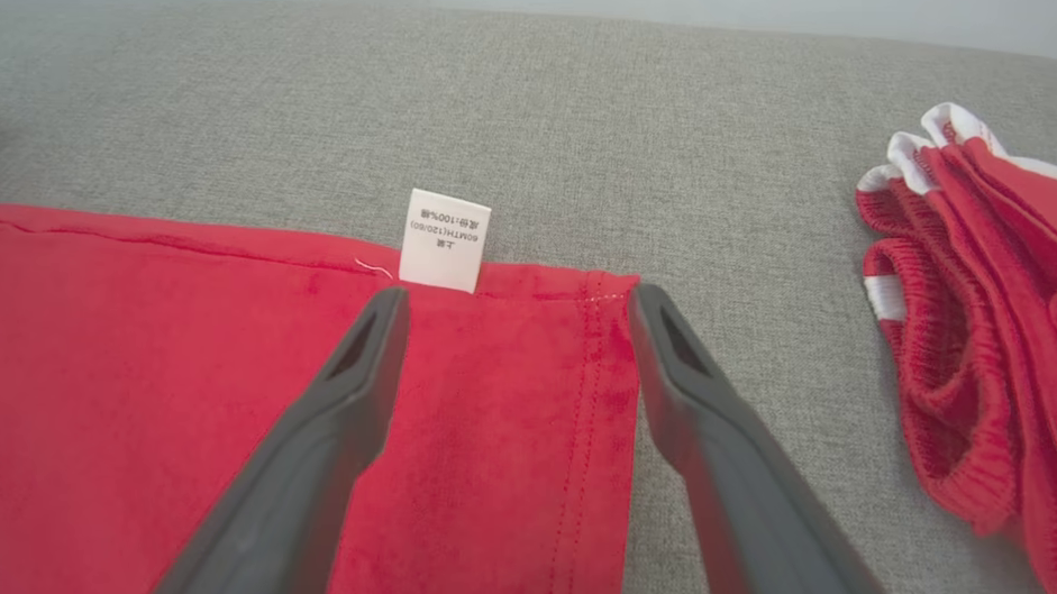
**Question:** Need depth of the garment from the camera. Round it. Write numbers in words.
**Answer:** eighteen centimetres

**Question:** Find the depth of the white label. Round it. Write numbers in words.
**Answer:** eighteen centimetres

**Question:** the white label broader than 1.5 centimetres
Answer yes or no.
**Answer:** yes

